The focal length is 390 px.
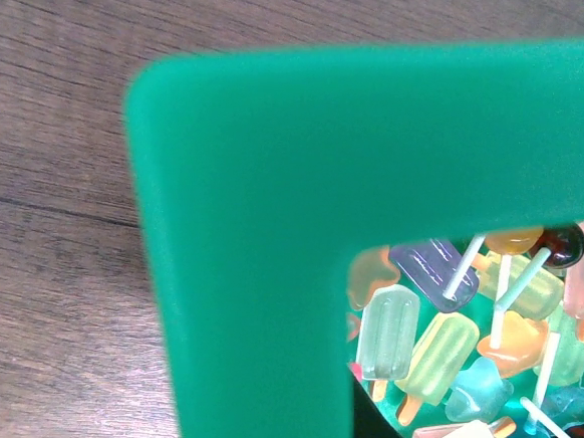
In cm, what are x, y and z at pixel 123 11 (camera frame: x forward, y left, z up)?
(8.5, 3.6, 4.5)

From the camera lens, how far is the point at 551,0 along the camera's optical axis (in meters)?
0.101

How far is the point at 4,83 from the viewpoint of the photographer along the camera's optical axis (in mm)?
84

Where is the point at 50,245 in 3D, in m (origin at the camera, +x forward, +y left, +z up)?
(0.093, 0.057, -0.006)

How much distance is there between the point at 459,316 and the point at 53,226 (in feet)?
0.356

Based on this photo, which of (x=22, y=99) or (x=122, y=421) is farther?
(x=122, y=421)

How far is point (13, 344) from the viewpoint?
0.096m

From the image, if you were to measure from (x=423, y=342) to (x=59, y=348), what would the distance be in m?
0.097

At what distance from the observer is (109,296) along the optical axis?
0.098 meters

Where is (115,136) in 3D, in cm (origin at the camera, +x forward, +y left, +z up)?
(9.0, 4.0, 1.9)

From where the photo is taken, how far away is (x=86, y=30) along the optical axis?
0.085m

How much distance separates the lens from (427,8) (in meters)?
0.096

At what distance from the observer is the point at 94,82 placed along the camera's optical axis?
8.7 centimetres

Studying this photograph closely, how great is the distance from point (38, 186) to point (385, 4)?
0.092 m

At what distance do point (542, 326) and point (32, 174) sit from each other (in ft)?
0.474

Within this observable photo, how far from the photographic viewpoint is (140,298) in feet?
0.326

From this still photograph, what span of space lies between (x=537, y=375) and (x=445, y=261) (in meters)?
0.053

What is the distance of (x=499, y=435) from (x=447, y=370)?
0.030 metres

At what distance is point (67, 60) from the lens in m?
0.085

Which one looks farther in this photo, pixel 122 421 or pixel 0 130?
pixel 122 421
